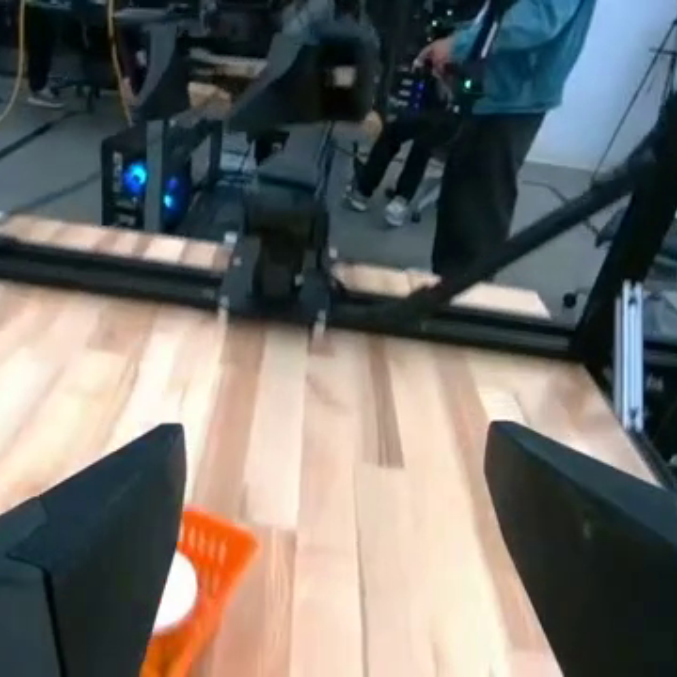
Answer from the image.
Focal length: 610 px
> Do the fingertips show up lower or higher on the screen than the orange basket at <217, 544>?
Higher
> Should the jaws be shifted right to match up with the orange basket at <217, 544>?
No
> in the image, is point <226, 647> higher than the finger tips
No
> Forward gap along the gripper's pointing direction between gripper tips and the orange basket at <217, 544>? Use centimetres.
19.2 cm
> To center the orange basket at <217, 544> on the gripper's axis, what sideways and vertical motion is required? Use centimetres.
Left by 5.1 cm, then down by 17.2 cm
